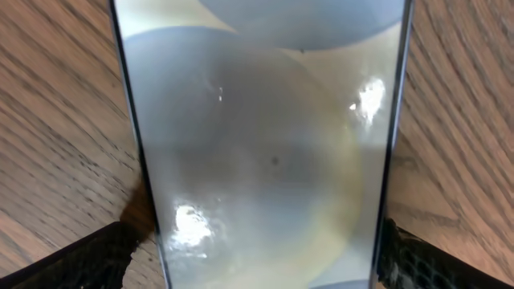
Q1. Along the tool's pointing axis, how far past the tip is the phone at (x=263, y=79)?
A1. 0.3 in.

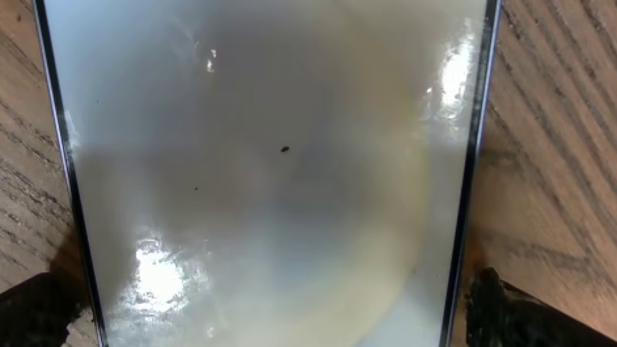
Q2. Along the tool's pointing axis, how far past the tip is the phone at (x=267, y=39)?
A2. 0.3 in.

